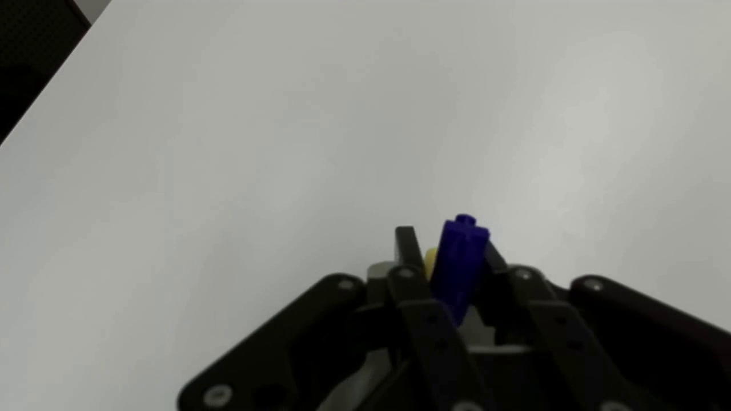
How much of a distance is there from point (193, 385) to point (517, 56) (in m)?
0.35

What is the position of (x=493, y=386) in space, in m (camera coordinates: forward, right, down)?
(0.086, 0.026, 0.037)

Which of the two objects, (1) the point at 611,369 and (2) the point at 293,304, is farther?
(2) the point at 293,304

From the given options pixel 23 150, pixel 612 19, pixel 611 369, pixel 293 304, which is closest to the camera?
pixel 611 369

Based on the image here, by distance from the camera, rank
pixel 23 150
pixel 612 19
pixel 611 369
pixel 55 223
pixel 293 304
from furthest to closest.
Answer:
pixel 612 19, pixel 23 150, pixel 55 223, pixel 293 304, pixel 611 369

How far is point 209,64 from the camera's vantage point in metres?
0.37

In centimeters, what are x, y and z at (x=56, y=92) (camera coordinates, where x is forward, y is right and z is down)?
(35.9, -26.6, -9.8)

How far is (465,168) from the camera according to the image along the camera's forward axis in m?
0.30

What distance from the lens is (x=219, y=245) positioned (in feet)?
0.92

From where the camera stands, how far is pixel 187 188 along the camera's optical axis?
0.30 meters

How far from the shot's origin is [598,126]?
308 mm

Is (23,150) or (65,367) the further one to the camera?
(23,150)

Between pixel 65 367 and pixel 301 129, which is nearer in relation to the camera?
pixel 65 367

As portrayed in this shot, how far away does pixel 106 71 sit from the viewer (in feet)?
1.21

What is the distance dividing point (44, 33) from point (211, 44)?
0.46 metres

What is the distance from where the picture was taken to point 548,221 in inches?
10.78

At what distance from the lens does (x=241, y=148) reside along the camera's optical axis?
31.8cm

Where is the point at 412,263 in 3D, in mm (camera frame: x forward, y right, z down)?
(139, 15, 19)

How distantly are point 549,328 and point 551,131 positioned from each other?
9.77 inches

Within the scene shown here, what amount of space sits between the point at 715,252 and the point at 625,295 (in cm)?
20.2

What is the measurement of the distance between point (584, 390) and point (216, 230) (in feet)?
0.83

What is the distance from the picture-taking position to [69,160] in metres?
0.32

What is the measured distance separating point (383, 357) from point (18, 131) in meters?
0.34
